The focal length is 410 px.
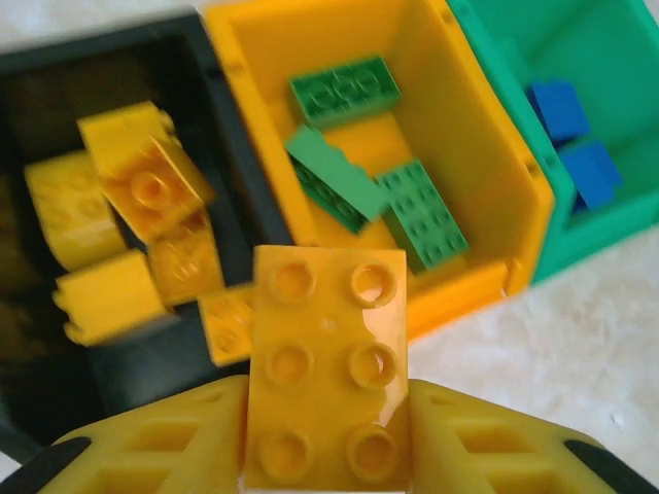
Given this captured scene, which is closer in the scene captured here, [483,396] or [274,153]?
[274,153]

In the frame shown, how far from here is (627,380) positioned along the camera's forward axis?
260mm

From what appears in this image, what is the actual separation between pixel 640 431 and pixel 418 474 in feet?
0.868

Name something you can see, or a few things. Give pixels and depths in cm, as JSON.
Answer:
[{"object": "black container", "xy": [112, 51], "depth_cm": 17.2}, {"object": "yellow-orange lego", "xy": [327, 359], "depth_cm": 8.2}]

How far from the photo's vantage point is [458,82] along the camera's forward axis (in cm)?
20.5

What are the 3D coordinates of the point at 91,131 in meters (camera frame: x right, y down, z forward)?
(-0.118, -0.061, 0.204)

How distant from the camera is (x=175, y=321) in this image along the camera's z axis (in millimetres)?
218

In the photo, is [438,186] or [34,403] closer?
[34,403]

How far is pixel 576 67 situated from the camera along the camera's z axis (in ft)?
0.882

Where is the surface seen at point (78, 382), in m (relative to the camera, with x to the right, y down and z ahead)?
(-0.114, 0.062, 0.187)

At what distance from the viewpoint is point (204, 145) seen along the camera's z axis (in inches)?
9.65

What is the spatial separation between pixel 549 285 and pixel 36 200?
305 mm

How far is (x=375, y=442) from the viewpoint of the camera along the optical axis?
0.261 ft

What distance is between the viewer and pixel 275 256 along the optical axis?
0.085 m

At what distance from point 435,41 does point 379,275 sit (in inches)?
6.86

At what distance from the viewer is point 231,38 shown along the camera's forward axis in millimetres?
178

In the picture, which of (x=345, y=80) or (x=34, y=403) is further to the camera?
(x=345, y=80)

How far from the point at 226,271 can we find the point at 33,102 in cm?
11.9
